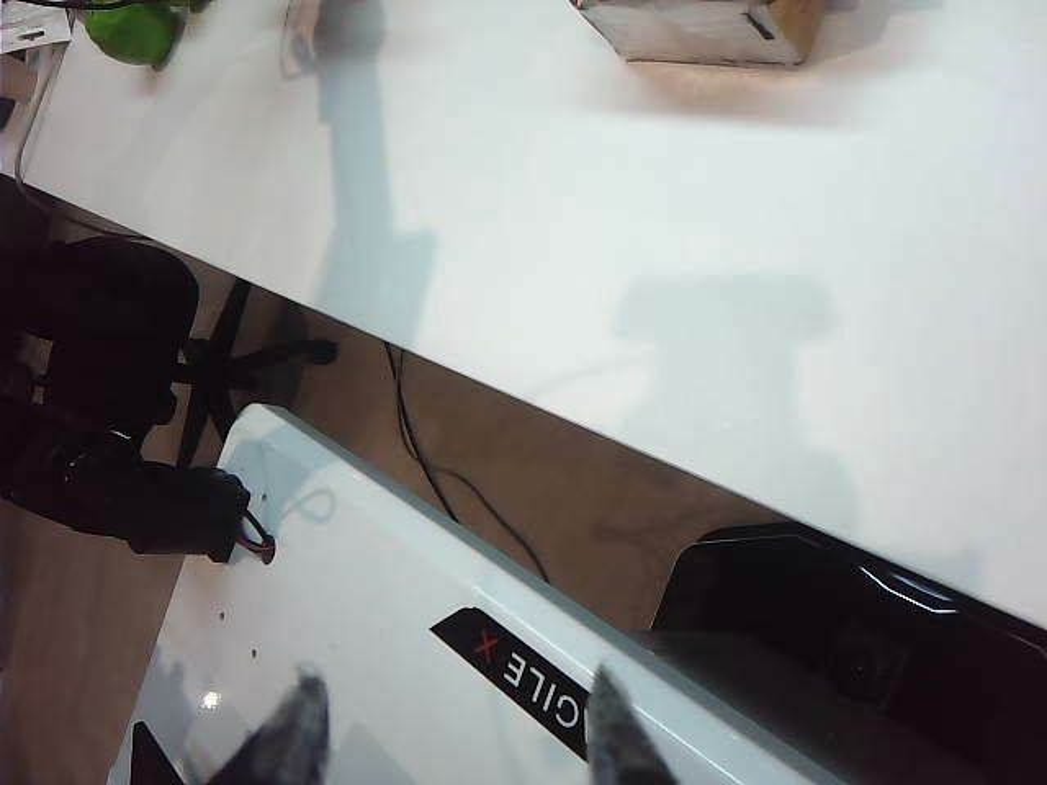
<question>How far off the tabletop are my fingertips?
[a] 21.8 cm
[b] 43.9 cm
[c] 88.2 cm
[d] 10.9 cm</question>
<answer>a</answer>
